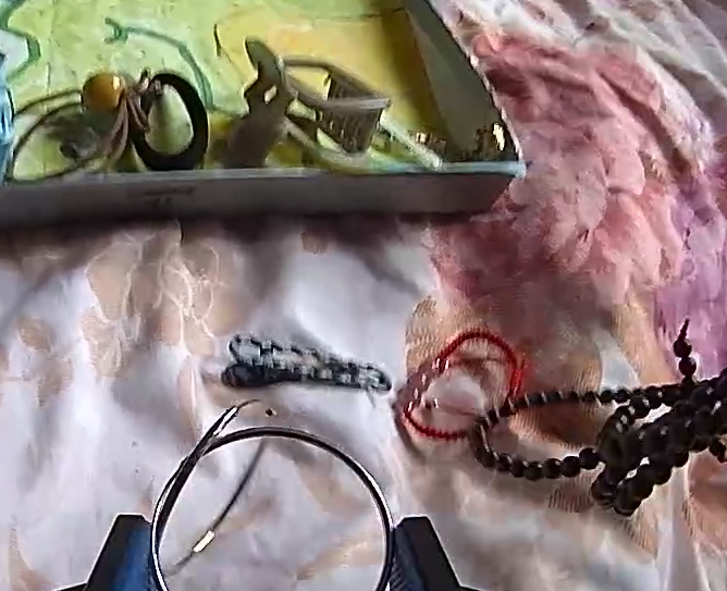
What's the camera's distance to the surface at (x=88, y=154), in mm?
240 millimeters
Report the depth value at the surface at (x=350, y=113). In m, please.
0.243 meters
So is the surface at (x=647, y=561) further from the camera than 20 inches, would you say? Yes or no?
no
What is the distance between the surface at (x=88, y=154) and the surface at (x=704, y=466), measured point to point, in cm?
27.0 centimeters
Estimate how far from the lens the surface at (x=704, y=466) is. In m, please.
0.237 meters
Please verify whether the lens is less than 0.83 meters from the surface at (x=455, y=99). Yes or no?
yes
